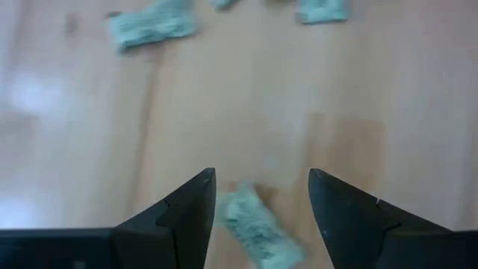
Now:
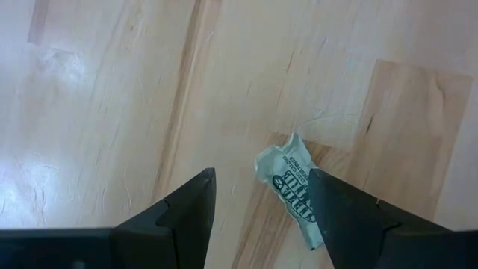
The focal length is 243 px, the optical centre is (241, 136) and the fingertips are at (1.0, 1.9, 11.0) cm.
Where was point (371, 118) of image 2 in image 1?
[310, 162]
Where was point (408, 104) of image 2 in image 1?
[337, 148]
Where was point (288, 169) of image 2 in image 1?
[242, 213]
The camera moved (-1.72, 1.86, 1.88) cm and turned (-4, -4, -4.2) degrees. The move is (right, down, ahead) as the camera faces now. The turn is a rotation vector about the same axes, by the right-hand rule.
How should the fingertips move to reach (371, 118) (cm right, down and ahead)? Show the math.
Match in image 1: (310, 162)
Lens distortion: small
Corrected for the turn = (310, 162) rotated by (4, 4, 4.2) degrees = (327, 151)
Parallax in x = 327 - 371 = -44 px
Pixels from centre = 327 - 241 = 86 px
Depth = (focal length × move right - pixels from centre × move ahead) / parallax = (243 × (-1.72) - 86 × 1.88) / (-44) = (-417.96 - 161.68) / (-44) = -579.64 / (-44) = 13.2 cm
Right of the camera = (x - centre x) × depth / focal length = (371 - 241) × 13.2 / 243 = 7.1 cm
Down from the camera = (y - centre y) × depth / focal length = (118 - 136) × 13.2 / 243 = -1.0 cm
Offset = (right, down, depth) - fingertips = (7.1, -1.0, 13.2) - (1.0, 1.9, 11.0) = (6.1, -2.9, 2.2) cm
Would the fingertips close on that exact spot? no
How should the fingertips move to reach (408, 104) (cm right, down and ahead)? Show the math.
Match in image 1: (337, 148)
Lens distortion: small
Corrected for the turn = (337, 148) rotated by (4, 4, 4.2) degrees = (356, 139)
Parallax in x = 356 - 408 = -52 px
Pixels from centre = 356 - 241 = 115 px
Depth = (focal length × move right - pixels from centre × move ahead) / parallax = (243 × (-1.72) - 115 × 1.88) / (-52) = (-417.96 - 216.2) / (-52) = -634.16 / (-52) = 12.2 cm
Right of the camera = (x - centre x) × depth / focal length = (408 - 241) × 12.2 / 243 = 8.4 cm
Down from the camera = (y - centre y) × depth / focal length = (104 - 136) × 12.2 / 243 = -1.6 cm
Offset = (right, down, depth) - fingertips = (8.4, -1.6, 12.2) - (1.0, 1.9, 11.0) = (7.4, -3.5, 1.2) cm
Would the fingertips close on that exact spot? no
